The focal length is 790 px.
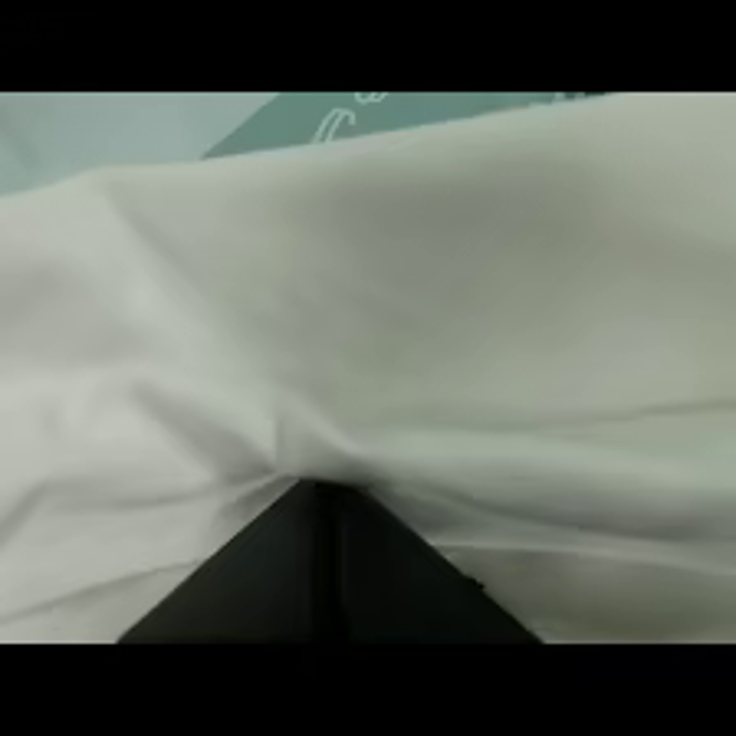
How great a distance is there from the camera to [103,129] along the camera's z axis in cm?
17.3

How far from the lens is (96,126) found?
0.172m

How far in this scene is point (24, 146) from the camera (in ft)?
0.538

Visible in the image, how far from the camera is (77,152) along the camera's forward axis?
0.171m
